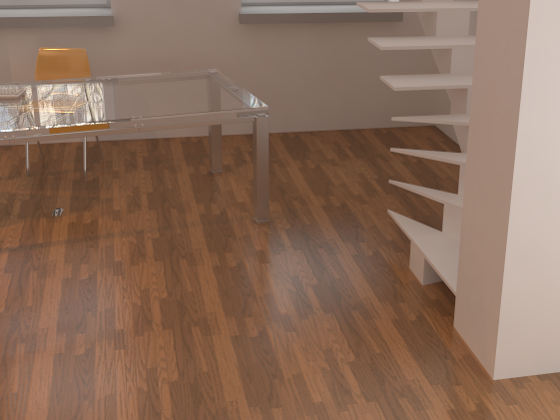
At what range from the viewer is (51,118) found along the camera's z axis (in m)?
5.06

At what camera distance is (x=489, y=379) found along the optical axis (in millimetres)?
3867

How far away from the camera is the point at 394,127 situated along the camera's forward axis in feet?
25.0

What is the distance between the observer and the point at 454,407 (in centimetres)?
367

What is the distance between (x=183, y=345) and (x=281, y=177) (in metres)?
2.42

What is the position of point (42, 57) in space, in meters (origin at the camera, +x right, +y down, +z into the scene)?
(-1.69, -1.09, 6.48)

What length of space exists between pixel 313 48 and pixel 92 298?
338cm

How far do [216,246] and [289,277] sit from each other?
603 millimetres

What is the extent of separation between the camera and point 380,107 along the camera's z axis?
7517mm

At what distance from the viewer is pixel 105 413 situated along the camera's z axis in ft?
12.1

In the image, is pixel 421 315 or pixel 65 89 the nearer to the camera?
pixel 421 315

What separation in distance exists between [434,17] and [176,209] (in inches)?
81.5

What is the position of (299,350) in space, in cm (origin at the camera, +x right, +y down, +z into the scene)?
(9, 65, 412)

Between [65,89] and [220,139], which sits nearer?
[65,89]

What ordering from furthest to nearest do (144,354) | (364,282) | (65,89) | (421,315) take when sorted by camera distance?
(65,89), (364,282), (421,315), (144,354)

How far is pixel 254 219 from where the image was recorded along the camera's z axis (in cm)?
563

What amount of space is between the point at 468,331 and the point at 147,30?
3.94 metres

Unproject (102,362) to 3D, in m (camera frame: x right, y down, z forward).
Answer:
(-0.79, 0.69, 4.05)

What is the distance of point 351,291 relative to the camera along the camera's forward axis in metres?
4.68

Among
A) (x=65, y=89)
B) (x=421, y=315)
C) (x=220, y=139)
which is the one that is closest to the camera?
(x=421, y=315)

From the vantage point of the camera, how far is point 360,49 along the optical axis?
24.0 ft

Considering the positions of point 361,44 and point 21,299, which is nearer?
point 21,299

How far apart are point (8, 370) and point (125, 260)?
1189mm
